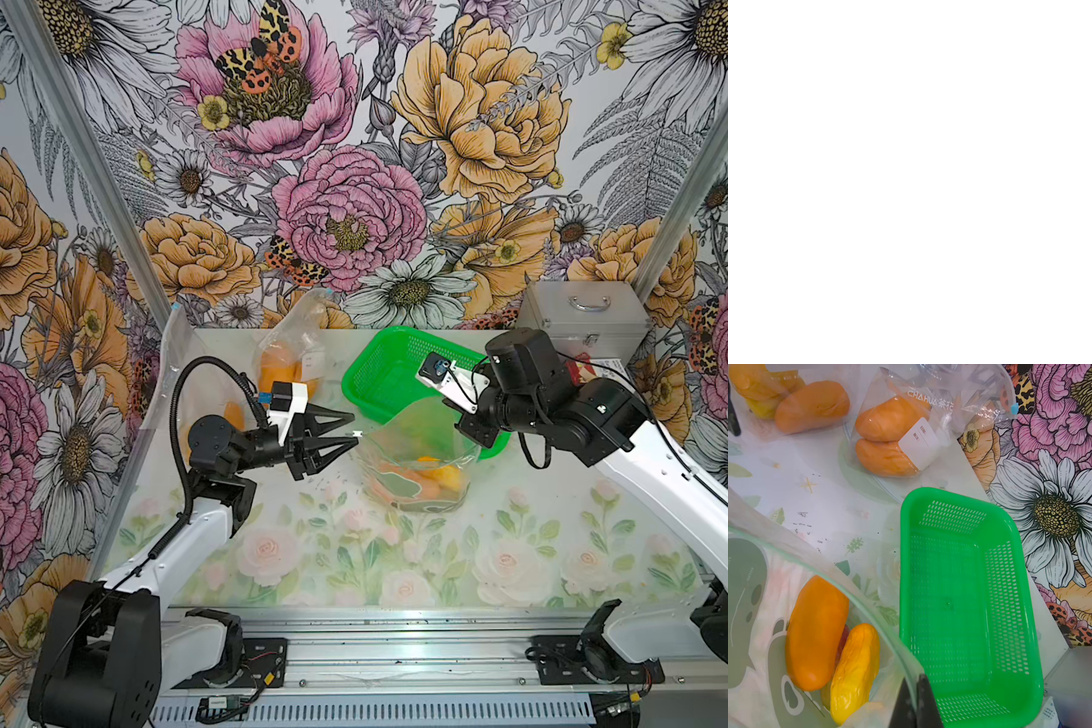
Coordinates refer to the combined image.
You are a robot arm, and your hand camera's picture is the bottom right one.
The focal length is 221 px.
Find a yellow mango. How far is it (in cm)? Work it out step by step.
Location: (855, 666)
Endpoints: (836, 668), (873, 681)
Size in pixels = sqrt((873 - 836)^2 + (681 - 668)^2) = 39 px
Physical size ≈ 4.7 cm
Depth = focal length * physical size / size in pixels = 221 * 4.7 / 39 = 26.6 cm
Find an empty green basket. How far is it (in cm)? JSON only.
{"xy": [966, 607], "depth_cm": 47.3}
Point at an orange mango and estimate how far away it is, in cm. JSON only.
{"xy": [812, 632], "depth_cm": 28.2}
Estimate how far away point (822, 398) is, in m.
0.414
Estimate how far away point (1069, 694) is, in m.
0.437
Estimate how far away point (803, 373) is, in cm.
37.0
